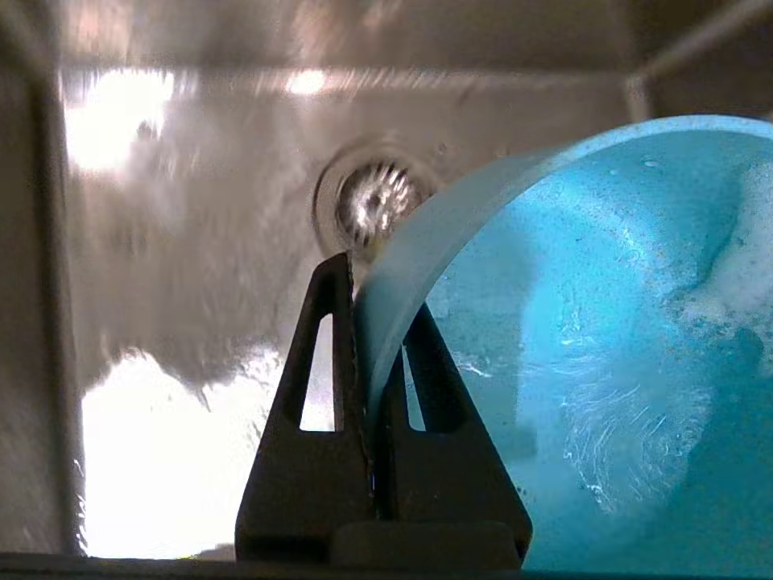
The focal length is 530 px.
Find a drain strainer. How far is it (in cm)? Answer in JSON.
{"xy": [374, 186], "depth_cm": 39.0}
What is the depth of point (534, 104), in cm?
41.6
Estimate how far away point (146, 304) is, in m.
0.355
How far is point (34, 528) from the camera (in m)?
0.273
